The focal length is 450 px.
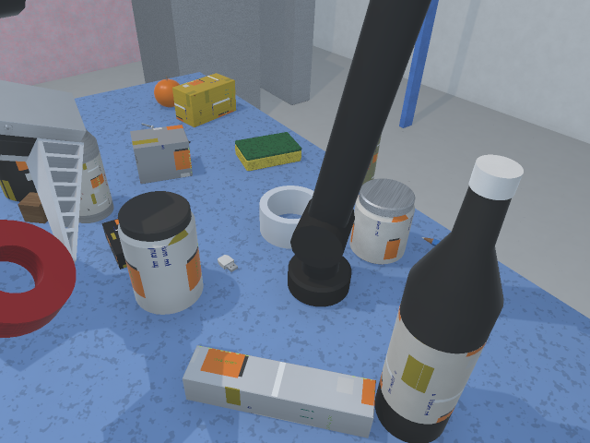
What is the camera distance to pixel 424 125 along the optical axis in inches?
101.18

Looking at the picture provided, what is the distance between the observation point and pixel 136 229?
48.9cm

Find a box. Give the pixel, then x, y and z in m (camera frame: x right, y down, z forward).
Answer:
(205, 99), at (-0.193, -0.262, 0.965)

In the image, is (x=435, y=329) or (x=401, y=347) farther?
(x=401, y=347)

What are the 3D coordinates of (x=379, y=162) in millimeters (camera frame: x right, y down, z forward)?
(413, -288, 2218)

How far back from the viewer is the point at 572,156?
2.343 m

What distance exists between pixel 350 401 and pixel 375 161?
1.460ft

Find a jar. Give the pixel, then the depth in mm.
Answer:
(161, 251), 501 mm

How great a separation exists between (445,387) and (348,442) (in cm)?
12.5

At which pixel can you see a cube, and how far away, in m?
[32,209], 0.687 m

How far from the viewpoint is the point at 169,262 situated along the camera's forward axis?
515 mm

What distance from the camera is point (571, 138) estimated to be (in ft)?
8.206

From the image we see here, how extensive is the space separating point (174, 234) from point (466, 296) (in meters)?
0.313

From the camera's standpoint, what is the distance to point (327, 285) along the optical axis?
0.574 meters

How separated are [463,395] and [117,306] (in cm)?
42.9

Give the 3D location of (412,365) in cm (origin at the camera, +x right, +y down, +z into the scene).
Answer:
(10.1, 12.4, 39.0)

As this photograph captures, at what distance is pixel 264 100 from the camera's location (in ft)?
9.057

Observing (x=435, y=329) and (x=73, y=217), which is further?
(x=435, y=329)

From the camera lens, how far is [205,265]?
64.4cm

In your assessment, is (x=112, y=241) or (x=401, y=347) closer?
(x=401, y=347)
